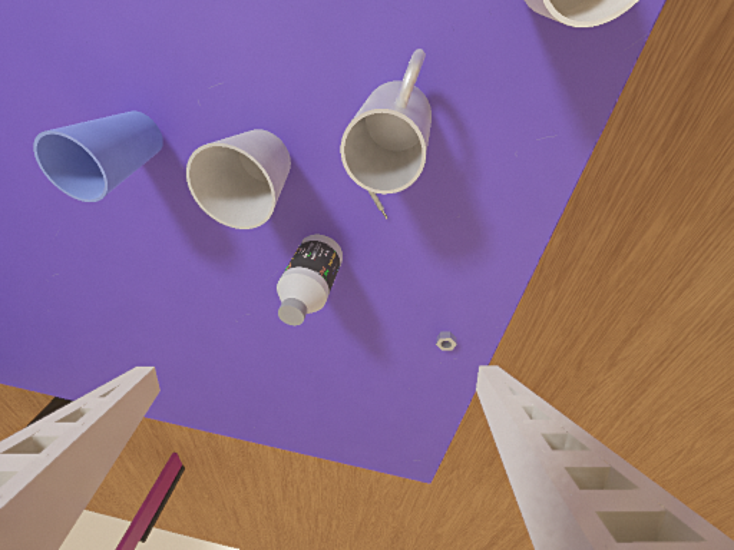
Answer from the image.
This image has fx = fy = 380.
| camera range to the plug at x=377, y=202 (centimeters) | 43.9 |
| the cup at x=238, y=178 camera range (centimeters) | 43.6 |
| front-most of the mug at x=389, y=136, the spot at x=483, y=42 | spot at x=483, y=42 |
